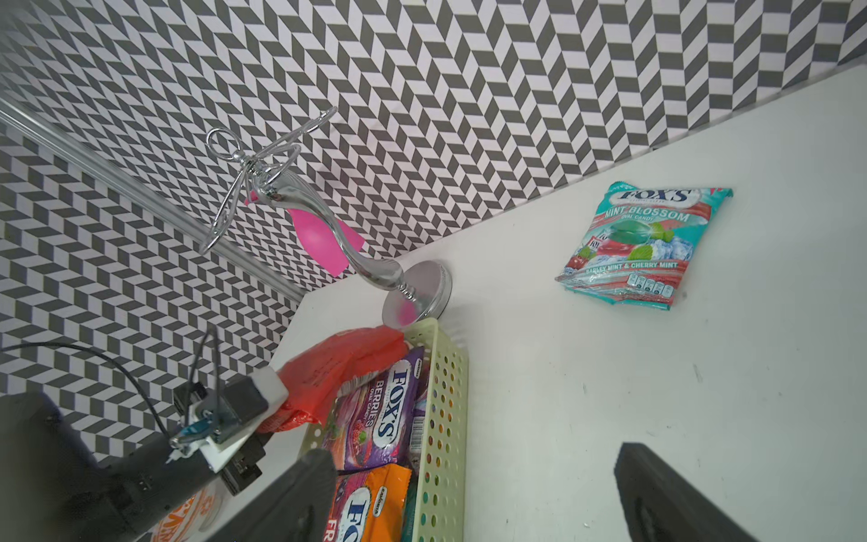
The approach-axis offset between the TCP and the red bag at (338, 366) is 185 mm.
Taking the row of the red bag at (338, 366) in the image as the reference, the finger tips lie below it.
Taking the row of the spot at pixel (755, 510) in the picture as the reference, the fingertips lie above it.
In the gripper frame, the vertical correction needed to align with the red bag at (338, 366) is 129 mm down.
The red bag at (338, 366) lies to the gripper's left.
